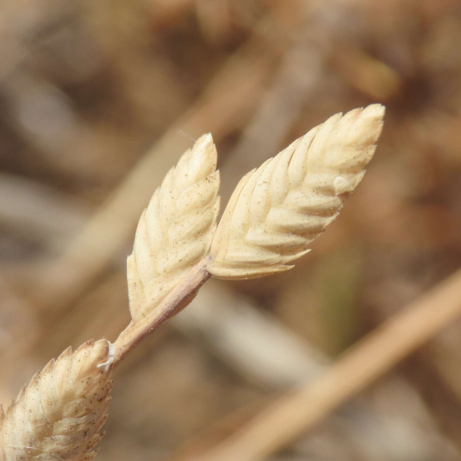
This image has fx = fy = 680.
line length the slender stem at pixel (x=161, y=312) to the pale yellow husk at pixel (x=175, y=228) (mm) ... 5
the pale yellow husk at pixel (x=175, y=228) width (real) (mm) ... 4
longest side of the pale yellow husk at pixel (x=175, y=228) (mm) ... 11
